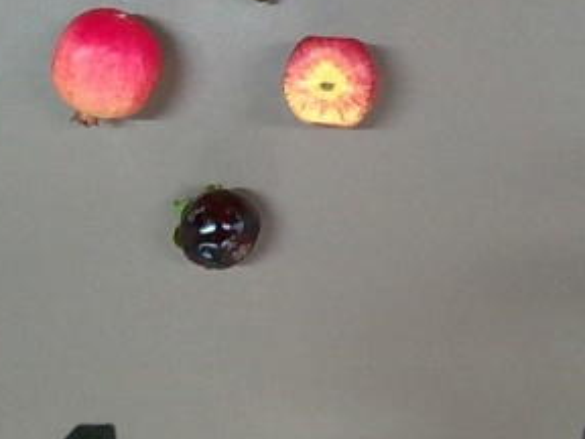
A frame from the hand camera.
**Question:** Would pulling the dark fruit seen at [218, 228] toward the red fruit seen at [110, 51] mean dragging it to the right in the image?
(1) no
(2) yes
**Answer:** 1

**Question:** After turning the printed photo 180 degrees, which side of the red fruit seen at [110, 51] is the dark fruit seen at [218, 228] on, right or left?
(1) left
(2) right
**Answer:** 1

**Question:** If you read the image row by row starting at the top edge, which of the red fruit seen at [110, 51] or the dark fruit seen at [218, 228] comes up first?
(1) the red fruit
(2) the dark fruit
**Answer:** 1

